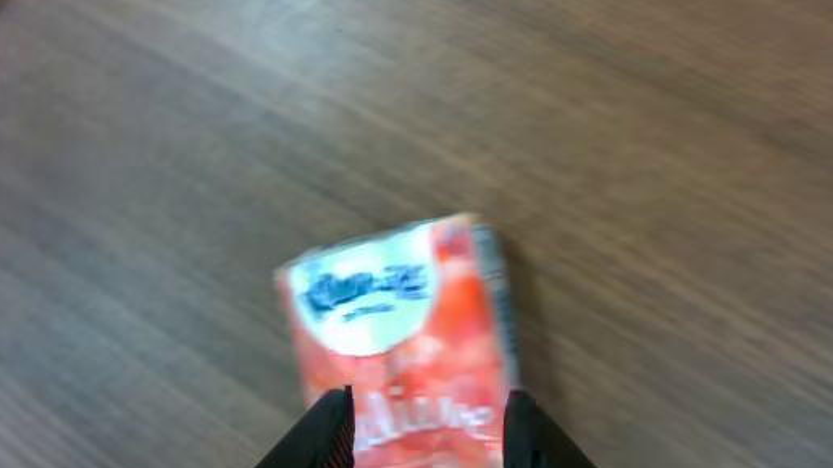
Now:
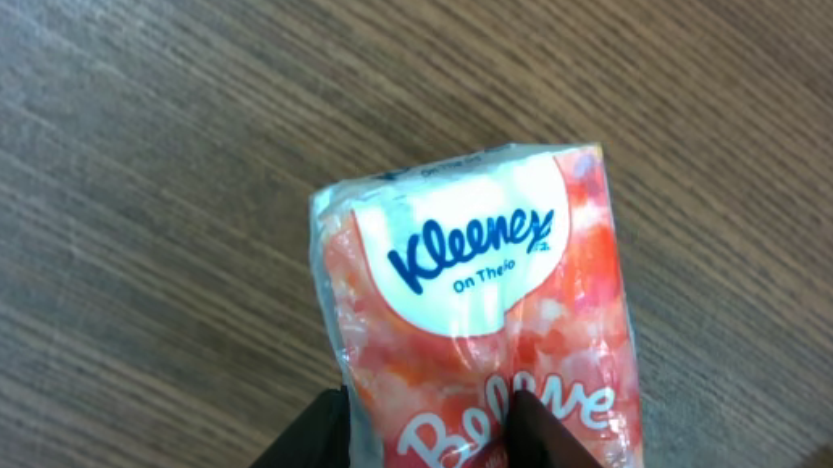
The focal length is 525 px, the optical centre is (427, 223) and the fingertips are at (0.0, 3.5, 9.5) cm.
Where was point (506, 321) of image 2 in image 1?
[390, 348]
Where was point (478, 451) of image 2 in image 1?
[372, 449]
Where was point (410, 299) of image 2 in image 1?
[316, 326]
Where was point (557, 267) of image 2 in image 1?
[429, 307]
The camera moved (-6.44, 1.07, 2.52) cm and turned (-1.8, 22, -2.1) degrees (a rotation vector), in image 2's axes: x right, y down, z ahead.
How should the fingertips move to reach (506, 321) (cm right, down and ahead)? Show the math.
Match in image 1: (390, 348)
Lens distortion: small
Corrected for the turn = (390, 348) rotated by (1.8, -22, 2.1) degrees = (167, 338)
Shift in x = 167 - 506 = -339 px
Pixels from centre = 167 - 427 = -260 px
Depth = (focal length × move right - pixels from centre × move ahead) / shift = (525 × (-6.44) - (-260) × 2.52) / (-339) = (-3381 - (-655.2)) / (-339) = -2725.8 / (-339) = 8.0 cm
Right of the camera = (x - centre x) × depth / focal length = (506 - 427) × 8.0 / 525 = 1.2 cm
Down from the camera = (y - centre y) × depth / focal length = (321 - 223) × 8.0 / 525 = 1.5 cm
Offset = (right, down, depth) - fingertips = (1.2, 1.5, 8.0) - (0.0, 3.5, 9.5) = (1.2, -2.0, -1.5) cm
Would the fingertips close on that exact spot? no
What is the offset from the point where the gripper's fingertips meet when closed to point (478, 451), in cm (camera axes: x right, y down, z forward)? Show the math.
Match in image 1: (372, 449)
Lens distortion: small
Corrected for the turn = (372, 449) rotated by (1.8, -22, 2.1) degrees = (141, 451)
Shift in x = 141 - 478 = -337 px
Pixels from centre = 141 - 427 = -286 px
Depth = (focal length × move right - pixels from centre × move ahead) / shift = (525 × (-6.44) - (-286) × 2.52) / (-337) = (-3381 - (-720.72)) / (-337) = -2660.28 / (-337) = 7.9 cm
Right of the camera = (x - centre x) × depth / focal length = (478 - 427) × 7.9 / 525 = 0.8 cm
Down from the camera = (y - centre y) × depth / focal length = (451 - 223) × 7.9 / 525 = 3.4 cm
Offset = (right, down, depth) - fingertips = (0.8, 3.4, 7.9) - (0.0, 3.5, 9.5) = (0.8, -0.1, -1.6) cm
Would the fingertips close on that exact spot? yes
